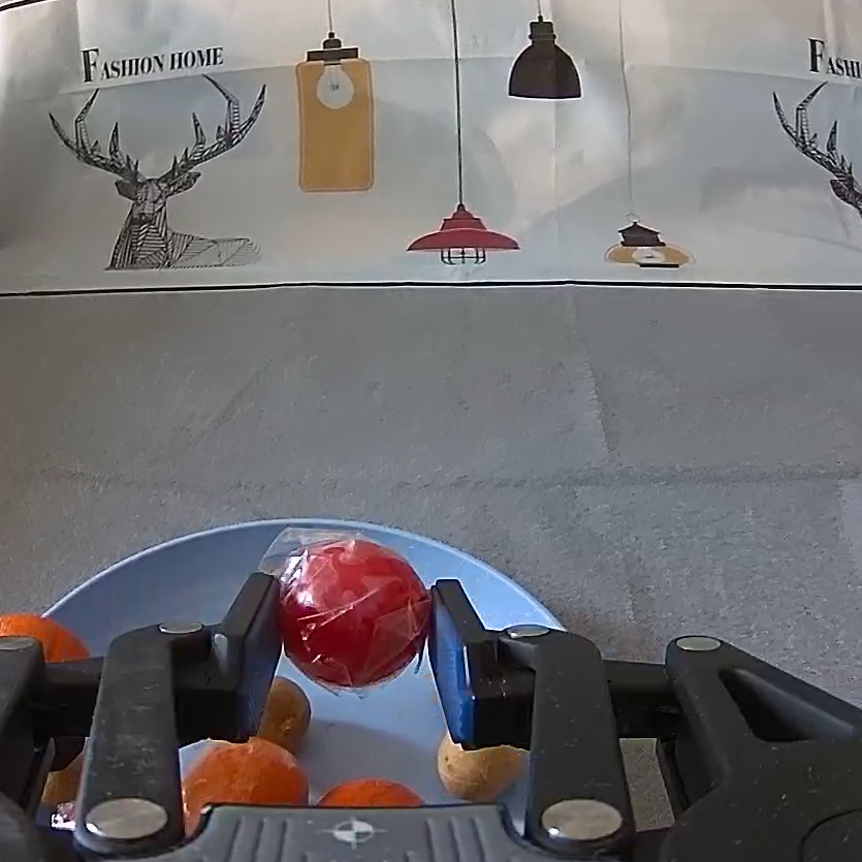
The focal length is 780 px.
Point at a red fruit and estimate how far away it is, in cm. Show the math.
Location: (354, 613)
Endpoints: (355, 538), (355, 687)
Size in pixels = 687 - 538 = 149 px
True size ~ 2.6 cm
Distance from the camera = focal length * true size / size in pixels = 780 * 2.6 / 149 = 13.6 cm
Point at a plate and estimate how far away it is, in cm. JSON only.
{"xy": [383, 730], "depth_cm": 24.1}
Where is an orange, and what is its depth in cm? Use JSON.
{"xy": [234, 771], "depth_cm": 19.3}
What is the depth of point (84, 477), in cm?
37.3
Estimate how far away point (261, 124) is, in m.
0.606
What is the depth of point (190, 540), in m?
0.287
